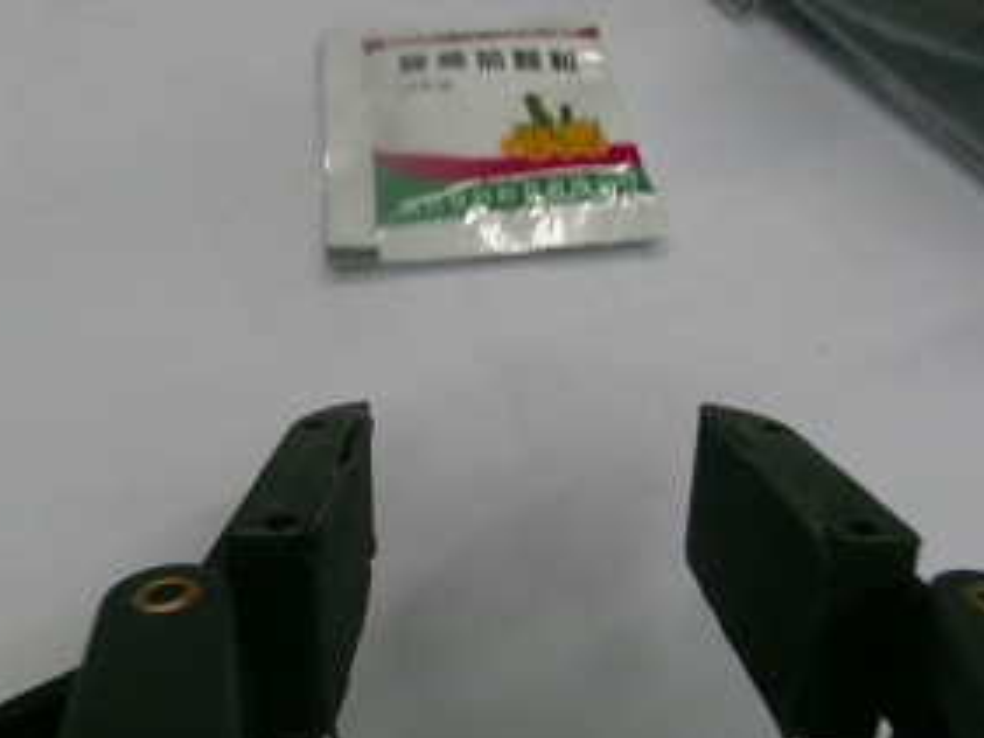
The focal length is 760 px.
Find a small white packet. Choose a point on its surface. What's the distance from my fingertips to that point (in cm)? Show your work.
Where the fingertips would meet: pixel (523, 470), depth ≈ 11.4 cm
Small white packet: pixel (481, 148), depth ≈ 17.6 cm
Forward = object depth - fingertip depth = 17.6 - 11.4 = 6.2 cm
Right of the fingertips ≈ -0.4 cm
Down from the fingertips ≈ -7.1 cm
Total distance = √(forward² + right² + down²) = √(6.2² + (-0.4)² + (-7.1)²) = 9.4 cm
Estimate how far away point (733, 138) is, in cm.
18.1
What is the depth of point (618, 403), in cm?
14.1
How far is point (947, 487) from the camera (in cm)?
13.3
